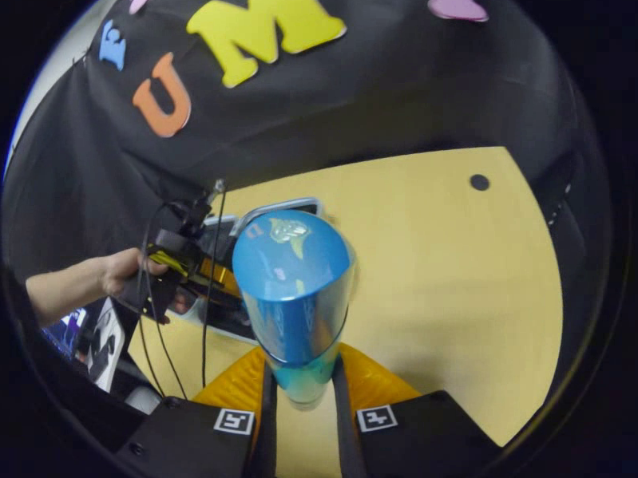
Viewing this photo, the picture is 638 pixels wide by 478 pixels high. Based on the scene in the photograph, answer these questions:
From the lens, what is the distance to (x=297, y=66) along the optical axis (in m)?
0.454

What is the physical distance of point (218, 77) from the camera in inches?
18.31

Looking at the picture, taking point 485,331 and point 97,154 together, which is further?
point 97,154

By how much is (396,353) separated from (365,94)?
22.81 inches

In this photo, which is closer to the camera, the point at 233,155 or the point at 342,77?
the point at 342,77

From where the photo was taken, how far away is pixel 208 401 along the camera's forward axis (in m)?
0.078

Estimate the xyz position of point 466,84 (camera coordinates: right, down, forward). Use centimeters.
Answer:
(33.0, -37.2, 38.1)

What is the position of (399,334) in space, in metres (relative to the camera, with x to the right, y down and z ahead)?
(0.120, 0.161, 0.338)

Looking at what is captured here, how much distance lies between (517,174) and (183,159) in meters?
0.925

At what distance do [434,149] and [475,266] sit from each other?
0.377m

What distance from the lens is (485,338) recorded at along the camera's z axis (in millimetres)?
274

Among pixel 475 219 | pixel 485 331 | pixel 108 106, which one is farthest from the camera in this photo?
pixel 108 106

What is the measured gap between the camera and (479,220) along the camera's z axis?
15.49 inches

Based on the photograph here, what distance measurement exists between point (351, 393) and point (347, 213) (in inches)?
18.42

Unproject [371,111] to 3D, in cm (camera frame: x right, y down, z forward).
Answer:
(12.8, -33.7, 51.7)

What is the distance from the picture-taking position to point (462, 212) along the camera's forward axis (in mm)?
420

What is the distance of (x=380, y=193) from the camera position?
1.768 ft

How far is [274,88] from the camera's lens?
0.498 meters

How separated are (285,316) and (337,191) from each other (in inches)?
22.23

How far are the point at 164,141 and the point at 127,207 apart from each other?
0.903 feet

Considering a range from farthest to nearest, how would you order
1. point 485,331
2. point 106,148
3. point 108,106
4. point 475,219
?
point 106,148, point 108,106, point 475,219, point 485,331

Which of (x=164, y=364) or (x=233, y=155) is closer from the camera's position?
(x=164, y=364)

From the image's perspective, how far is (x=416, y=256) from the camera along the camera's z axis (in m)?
0.408
